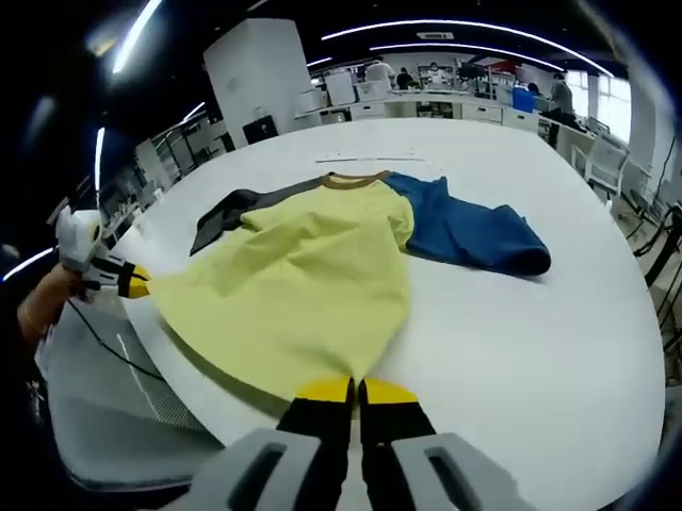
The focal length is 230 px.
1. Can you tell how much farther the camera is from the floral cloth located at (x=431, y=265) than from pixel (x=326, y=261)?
No floral cloth in view, so I can't say.
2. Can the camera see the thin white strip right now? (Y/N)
Y
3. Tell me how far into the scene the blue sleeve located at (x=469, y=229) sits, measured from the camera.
It's roughly 244 millimeters from the lens.
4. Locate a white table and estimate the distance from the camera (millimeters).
(x=532, y=340), 145 millimeters
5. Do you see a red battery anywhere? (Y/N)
N
